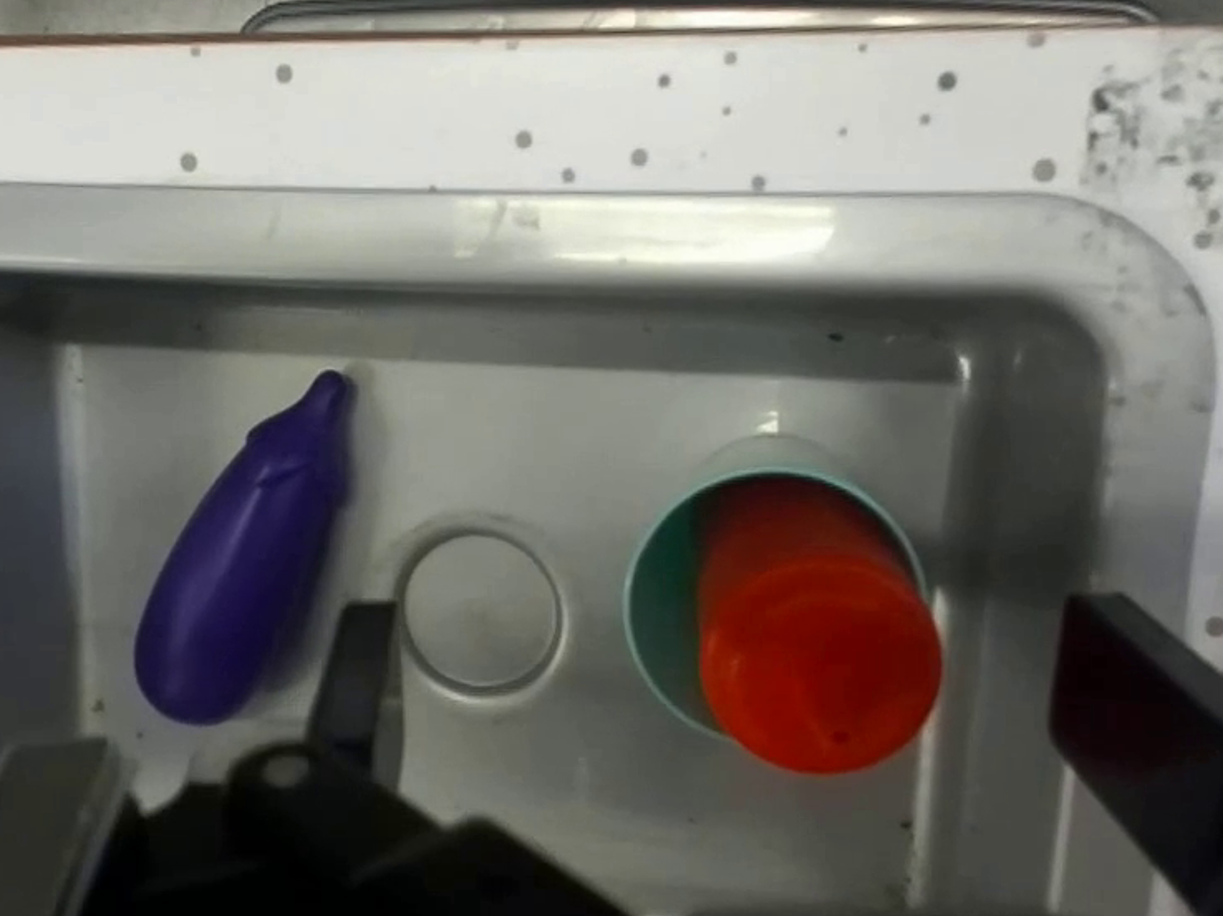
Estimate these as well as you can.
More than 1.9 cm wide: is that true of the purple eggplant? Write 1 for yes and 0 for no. 1
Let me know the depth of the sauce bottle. About 15.4 cm from the camera.
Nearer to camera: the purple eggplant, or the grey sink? The nearer one is the grey sink.
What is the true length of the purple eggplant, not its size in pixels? Around 8.8 cm, longest side.
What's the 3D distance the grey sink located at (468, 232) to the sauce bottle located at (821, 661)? Just about 8.9 cm.
